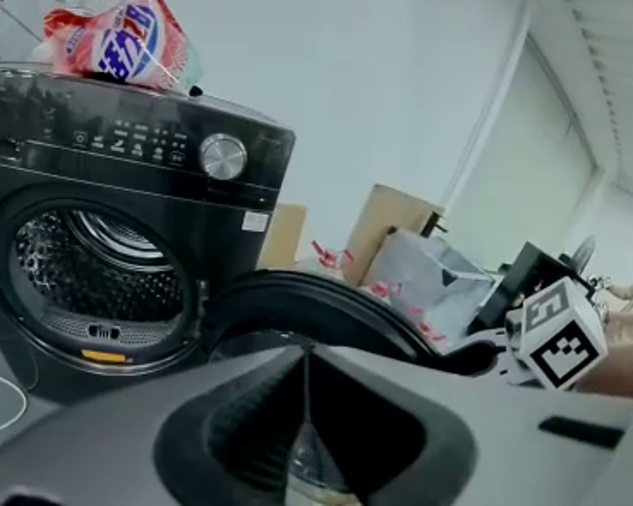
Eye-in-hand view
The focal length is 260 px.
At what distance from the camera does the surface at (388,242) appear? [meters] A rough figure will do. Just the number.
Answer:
1.53
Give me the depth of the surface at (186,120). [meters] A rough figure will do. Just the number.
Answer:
0.29
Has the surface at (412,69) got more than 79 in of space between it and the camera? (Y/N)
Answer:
N.
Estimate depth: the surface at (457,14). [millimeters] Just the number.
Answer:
966
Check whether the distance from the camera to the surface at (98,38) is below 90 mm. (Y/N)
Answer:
N.
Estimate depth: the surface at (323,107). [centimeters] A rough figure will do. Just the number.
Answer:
104
